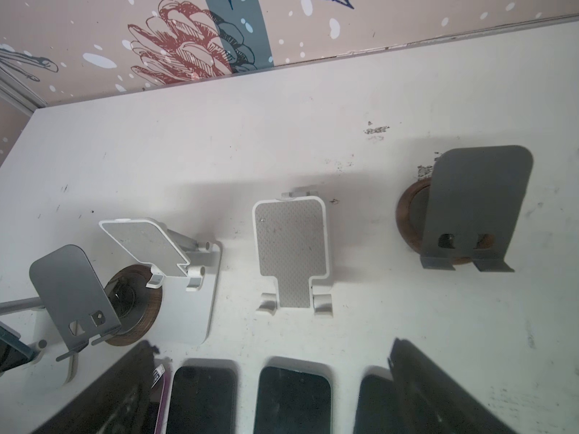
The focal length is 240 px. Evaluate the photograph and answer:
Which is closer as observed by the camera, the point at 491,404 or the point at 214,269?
the point at 491,404

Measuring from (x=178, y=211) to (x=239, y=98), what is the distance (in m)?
0.209

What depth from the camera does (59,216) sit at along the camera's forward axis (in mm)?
400

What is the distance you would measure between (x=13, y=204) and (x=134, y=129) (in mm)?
271

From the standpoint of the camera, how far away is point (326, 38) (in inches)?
16.24

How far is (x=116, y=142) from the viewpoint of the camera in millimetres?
441

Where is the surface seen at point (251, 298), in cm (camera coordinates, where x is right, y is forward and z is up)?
(-4.5, 28.3, -8.8)

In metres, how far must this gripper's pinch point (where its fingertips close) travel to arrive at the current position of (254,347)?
0.189

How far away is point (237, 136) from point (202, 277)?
0.217m

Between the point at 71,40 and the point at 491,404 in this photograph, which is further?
the point at 71,40

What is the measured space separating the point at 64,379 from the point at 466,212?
0.468 meters

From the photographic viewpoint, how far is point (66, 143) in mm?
475

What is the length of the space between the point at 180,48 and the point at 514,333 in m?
0.608

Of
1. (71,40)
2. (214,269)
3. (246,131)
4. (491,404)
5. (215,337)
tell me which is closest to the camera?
(491,404)

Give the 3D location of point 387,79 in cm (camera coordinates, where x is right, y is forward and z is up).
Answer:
(14.3, 36.4, 18.9)

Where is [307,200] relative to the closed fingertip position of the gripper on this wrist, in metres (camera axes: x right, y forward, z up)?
(0.021, 0.114, 0.062)

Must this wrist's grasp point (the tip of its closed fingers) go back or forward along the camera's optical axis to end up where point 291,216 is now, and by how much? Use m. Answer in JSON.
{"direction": "forward", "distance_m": 0.118}

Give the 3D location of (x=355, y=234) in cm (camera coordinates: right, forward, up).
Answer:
(7.5, 28.7, -1.8)

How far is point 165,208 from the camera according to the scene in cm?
35.8

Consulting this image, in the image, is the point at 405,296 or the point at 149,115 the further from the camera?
the point at 149,115

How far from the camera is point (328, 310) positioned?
0.697 feet

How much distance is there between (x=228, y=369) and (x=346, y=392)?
0.389 feet

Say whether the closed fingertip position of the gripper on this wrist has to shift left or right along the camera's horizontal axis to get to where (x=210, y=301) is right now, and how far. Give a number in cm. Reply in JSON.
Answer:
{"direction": "left", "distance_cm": 8.7}

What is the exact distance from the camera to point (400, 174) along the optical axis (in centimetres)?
30.4

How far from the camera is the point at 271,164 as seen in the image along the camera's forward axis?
349 millimetres

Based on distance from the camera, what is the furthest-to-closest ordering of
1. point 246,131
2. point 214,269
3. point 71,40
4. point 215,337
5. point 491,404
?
point 71,40 > point 246,131 > point 214,269 > point 215,337 > point 491,404

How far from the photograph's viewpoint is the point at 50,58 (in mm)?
485
